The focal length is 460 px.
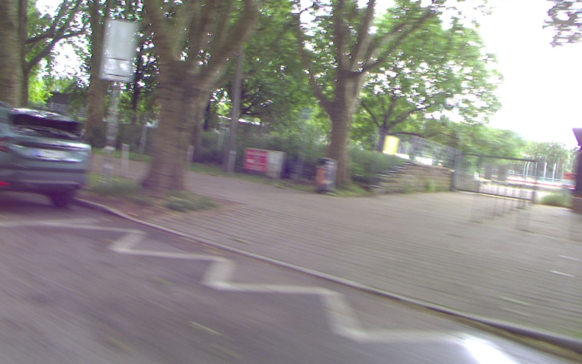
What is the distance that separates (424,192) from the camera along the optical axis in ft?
68.1

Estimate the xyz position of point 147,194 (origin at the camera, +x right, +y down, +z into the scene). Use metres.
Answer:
(-2.88, 0.23, 9.57)

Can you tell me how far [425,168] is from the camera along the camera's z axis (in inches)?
811

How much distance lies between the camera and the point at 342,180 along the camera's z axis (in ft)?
50.7

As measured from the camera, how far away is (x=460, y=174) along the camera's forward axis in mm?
25936

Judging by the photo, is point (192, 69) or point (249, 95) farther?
point (249, 95)

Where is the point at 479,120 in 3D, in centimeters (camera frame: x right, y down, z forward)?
(1362, -427, 3207)

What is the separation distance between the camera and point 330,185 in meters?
14.2

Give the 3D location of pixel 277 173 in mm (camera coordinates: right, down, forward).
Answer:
(-407, -291, 15465)

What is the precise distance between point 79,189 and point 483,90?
24.3m

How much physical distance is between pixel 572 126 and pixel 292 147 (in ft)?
34.9

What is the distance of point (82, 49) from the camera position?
41.6 metres

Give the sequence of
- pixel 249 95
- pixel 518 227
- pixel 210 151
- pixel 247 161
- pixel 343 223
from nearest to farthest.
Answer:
pixel 343 223
pixel 518 227
pixel 247 161
pixel 210 151
pixel 249 95

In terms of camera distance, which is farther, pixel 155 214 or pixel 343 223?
pixel 343 223

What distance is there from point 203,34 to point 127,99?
103ft

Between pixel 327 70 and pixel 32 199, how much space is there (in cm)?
1871

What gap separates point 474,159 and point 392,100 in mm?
7531

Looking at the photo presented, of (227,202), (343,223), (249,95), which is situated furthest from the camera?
(249,95)

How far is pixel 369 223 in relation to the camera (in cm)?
984

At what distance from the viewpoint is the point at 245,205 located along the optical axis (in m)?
10.3

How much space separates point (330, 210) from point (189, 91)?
4.21 metres

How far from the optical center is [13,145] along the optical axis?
7165 mm

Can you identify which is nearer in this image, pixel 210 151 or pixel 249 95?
pixel 210 151
